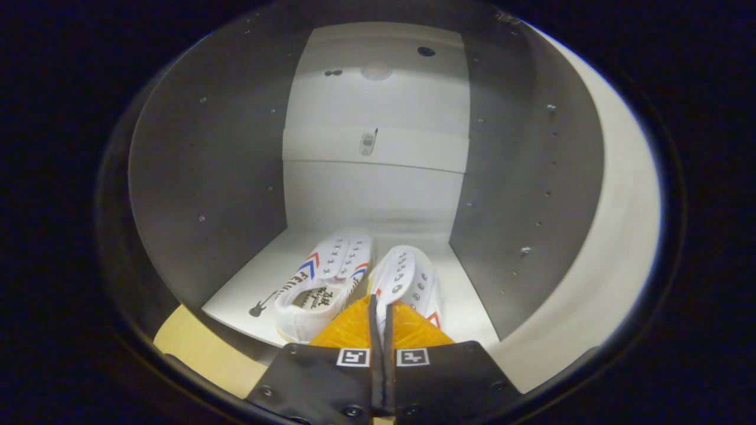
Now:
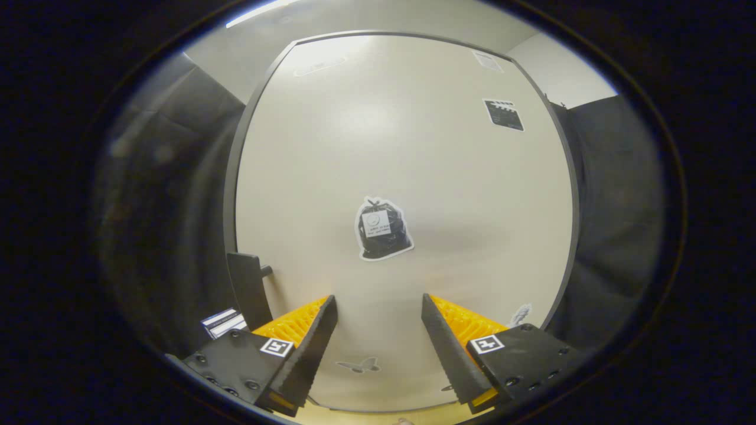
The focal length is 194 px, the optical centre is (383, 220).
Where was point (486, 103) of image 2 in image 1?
out of view
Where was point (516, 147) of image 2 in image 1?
out of view
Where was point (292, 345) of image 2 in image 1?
on the gripper
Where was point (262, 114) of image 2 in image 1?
out of view
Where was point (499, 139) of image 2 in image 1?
out of view
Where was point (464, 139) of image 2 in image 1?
out of view
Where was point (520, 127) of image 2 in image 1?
out of view
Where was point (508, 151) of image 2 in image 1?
out of view
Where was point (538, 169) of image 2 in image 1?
out of view
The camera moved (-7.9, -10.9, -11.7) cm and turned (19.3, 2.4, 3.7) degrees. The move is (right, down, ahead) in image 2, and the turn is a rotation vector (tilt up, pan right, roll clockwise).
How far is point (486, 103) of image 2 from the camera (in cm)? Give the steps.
In image 1: out of view, so can't triangulate
Depth by eye ~ 12.7 cm
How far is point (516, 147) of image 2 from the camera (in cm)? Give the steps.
In image 1: out of view, so can't triangulate
Depth by eye ~ 12.8 cm
